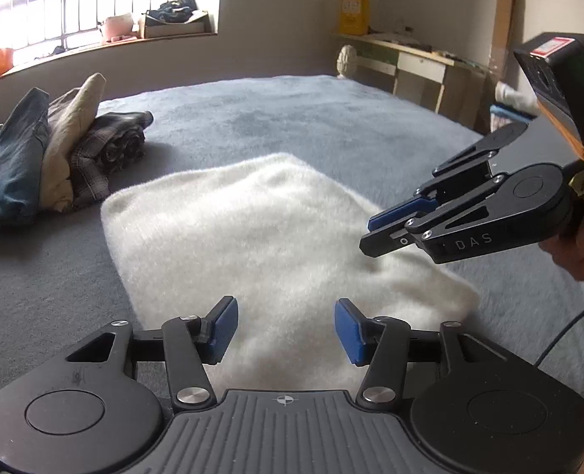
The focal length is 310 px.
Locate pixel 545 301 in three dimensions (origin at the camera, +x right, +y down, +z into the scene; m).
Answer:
(0.299, 0.078, 0.276)

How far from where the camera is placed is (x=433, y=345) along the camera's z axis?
0.286 feet

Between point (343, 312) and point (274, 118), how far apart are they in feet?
1.861

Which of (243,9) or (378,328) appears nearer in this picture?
(378,328)

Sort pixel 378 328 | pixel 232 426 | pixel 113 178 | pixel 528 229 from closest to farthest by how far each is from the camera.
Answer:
pixel 232 426
pixel 378 328
pixel 528 229
pixel 113 178

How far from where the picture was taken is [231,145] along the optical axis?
496mm

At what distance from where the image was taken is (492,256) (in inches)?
13.07

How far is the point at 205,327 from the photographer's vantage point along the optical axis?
98 mm

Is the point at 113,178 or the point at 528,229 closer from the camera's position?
the point at 528,229

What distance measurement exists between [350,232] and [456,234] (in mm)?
106

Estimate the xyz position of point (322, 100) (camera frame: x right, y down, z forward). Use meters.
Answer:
(0.081, -0.356, 0.765)

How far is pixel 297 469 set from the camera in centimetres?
4.2

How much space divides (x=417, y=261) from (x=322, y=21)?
1819 mm

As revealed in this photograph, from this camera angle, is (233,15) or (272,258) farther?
(233,15)

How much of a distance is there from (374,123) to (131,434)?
0.716m

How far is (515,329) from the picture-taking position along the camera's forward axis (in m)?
0.248

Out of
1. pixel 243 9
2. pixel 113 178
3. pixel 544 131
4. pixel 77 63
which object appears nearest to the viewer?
pixel 544 131

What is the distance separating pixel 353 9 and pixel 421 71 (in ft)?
1.886

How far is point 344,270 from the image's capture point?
22.2 centimetres

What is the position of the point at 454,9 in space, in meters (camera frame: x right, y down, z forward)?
(1.004, -1.383, 1.350)

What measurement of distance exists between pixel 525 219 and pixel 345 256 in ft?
0.441

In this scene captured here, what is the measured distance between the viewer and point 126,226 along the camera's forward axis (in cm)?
24.8

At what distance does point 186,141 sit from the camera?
1.639 ft
